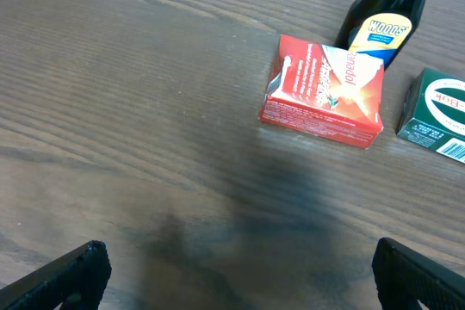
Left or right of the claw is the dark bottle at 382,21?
right

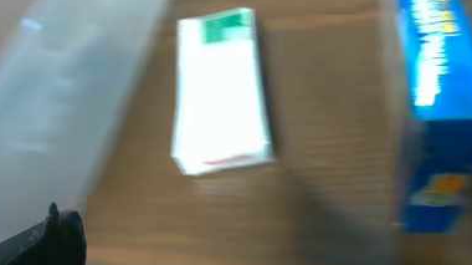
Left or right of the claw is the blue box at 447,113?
right

